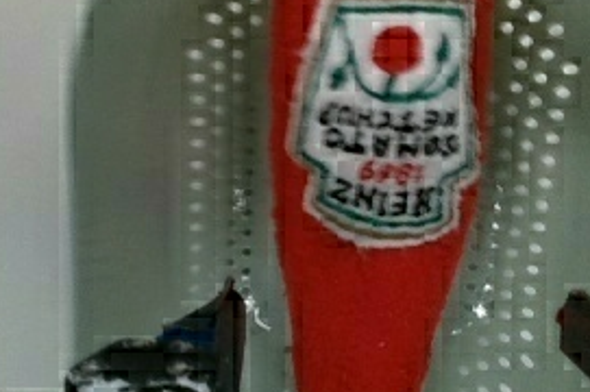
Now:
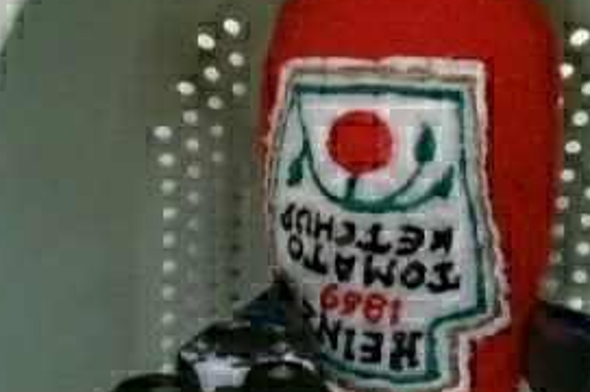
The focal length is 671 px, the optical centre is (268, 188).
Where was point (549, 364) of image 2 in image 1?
on the gripper
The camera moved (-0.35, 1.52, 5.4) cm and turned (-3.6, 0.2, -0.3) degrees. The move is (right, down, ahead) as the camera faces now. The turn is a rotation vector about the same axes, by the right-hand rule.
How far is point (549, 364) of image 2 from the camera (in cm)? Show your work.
In image 1: it moves with the camera, so can't triangulate
Depth: about 14.3 cm
